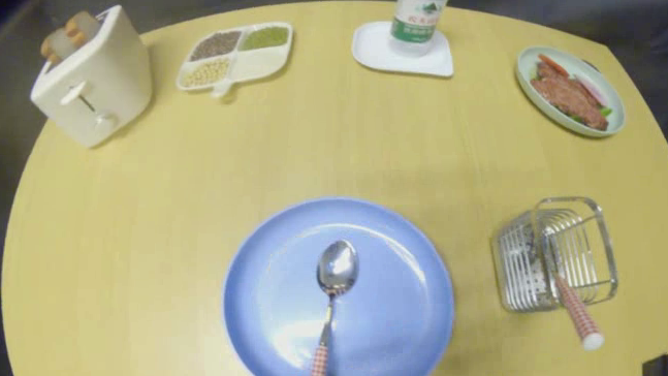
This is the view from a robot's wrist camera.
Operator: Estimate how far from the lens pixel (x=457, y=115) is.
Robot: 40 centimeters
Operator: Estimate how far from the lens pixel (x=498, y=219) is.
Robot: 33 centimeters
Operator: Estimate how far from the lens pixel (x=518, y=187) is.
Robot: 35 centimeters
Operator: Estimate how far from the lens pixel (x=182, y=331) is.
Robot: 29 centimeters
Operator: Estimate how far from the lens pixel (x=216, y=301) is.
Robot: 30 centimeters
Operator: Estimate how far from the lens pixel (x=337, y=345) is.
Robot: 27 centimeters
